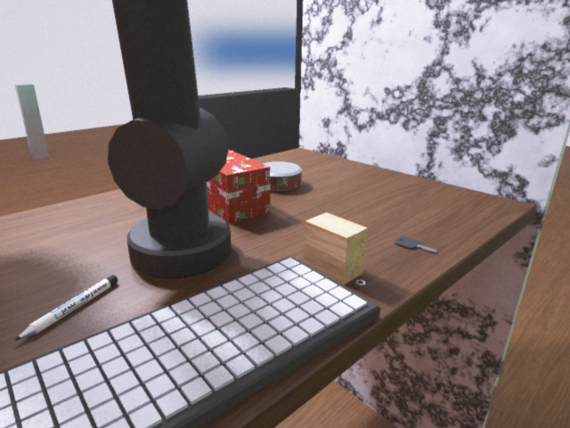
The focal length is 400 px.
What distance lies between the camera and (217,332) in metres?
0.344

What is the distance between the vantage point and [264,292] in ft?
1.311

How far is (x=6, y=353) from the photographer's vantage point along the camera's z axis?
13.26 inches

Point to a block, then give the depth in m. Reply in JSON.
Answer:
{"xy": [335, 247], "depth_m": 0.440}

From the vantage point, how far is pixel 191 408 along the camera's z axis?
0.274 metres

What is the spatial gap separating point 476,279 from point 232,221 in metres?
0.504

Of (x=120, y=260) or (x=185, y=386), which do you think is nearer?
(x=185, y=386)

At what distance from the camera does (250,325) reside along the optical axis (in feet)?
1.157

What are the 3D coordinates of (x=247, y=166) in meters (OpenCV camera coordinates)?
(-0.057, -0.071, 0.604)

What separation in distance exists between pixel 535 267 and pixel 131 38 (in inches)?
77.44

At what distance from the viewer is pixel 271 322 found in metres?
0.358

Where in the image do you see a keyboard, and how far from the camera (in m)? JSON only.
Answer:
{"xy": [134, 382], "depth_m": 0.291}

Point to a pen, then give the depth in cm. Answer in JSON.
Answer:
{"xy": [68, 307], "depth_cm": 38.5}

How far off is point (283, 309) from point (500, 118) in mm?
541

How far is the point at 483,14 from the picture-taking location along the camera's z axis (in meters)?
0.669

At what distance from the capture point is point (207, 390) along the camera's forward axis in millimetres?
286

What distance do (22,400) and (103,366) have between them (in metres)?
0.055

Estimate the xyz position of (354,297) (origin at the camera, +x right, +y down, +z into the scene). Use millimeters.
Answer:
(68, 81, 396)
